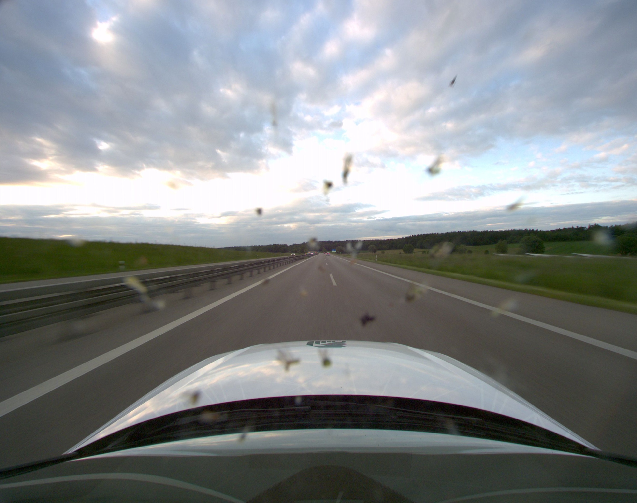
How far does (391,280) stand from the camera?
12455 mm

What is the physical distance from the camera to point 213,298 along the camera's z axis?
315 inches

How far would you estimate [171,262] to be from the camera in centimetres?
3611

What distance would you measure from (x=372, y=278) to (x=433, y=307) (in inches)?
273

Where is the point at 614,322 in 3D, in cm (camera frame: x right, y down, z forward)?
(607, 149, 496)

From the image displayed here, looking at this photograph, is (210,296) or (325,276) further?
(325,276)

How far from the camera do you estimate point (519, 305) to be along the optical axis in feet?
21.7

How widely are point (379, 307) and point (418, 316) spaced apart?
1159 mm

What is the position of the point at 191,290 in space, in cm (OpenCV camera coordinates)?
(-589, 180, 1071)

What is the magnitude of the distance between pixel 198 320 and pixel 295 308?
2.28m

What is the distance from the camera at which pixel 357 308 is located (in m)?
6.27

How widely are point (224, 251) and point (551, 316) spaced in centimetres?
7081

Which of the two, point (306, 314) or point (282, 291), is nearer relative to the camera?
point (306, 314)

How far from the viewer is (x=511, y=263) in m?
15.1

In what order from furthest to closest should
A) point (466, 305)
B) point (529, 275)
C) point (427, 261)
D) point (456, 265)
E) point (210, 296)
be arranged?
point (427, 261)
point (456, 265)
point (529, 275)
point (210, 296)
point (466, 305)

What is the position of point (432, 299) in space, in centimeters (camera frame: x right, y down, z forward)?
(346, 152, 750)

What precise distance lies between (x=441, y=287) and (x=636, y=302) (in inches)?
193

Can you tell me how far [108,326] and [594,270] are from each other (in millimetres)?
17835

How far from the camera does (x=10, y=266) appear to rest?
19126 mm

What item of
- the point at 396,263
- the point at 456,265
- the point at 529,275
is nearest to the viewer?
the point at 529,275

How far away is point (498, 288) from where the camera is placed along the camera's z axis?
9.54 metres

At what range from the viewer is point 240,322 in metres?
5.23

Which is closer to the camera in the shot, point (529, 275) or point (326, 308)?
point (326, 308)
